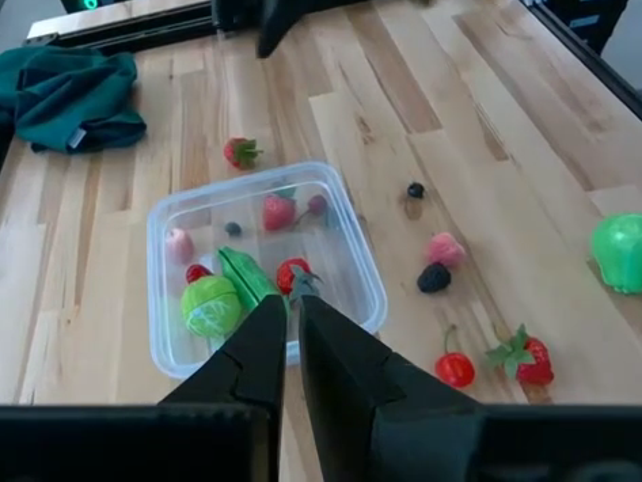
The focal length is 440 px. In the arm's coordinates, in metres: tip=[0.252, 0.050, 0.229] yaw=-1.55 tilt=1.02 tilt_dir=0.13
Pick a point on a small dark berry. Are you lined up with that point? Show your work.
Small dark berry: pixel (435, 279)
Spot straight below the gripper: below the image
Error right in the image ≈ 0.097 m
Error up in the image ≈ 0.149 m
Image right, in the arm's axes = (cos(yaw), sin(yaw)) = (cos(-1.55), sin(-1.55)) = (0.021, -1.000)
Image up, in the arm's axes = (-sin(yaw), cos(yaw)) = (1.000, 0.021)
Move = error right × image right + error up × image up = 0.097 × (0.021, -1.000) + 0.149 × (1.000, 0.021) = (0.151, -0.094) m
Target = tip + move = (0.252, 0.050) + (0.151, -0.094) = (0.403, -0.044) m
Length of the move = √(0.151² + (-0.094)²) = 0.178 m
Lined up (within 0.02 m)? 0.178 ≥ 0.02, so no
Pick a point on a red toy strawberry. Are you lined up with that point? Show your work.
Red toy strawberry: pixel (519, 355)
Spot straight below the gripper: below the image
Error right in the image ≈ 0.140 m
Error up in the image ≈ 0.078 m
Image right, in the arm's axes = (cos(yaw), sin(yaw)) = (cos(-1.55), sin(-1.55)) = (0.021, -1.000)
Image up, in the arm's axes = (-sin(yaw), cos(yaw)) = (1.000, 0.021)
Move = error right × image right + error up × image up = 0.140 × (0.021, -1.000) + 0.078 × (1.000, 0.021) = (0.081, -0.138) m
Target = tip + move = (0.252, 0.050) + (0.081, -0.138) = (0.333, -0.088) m
Length of the move = √(0.081² + (-0.138)²) = 0.160 m
Lined up (within 0.02 m)? 0.160 ≥ 0.02, so no
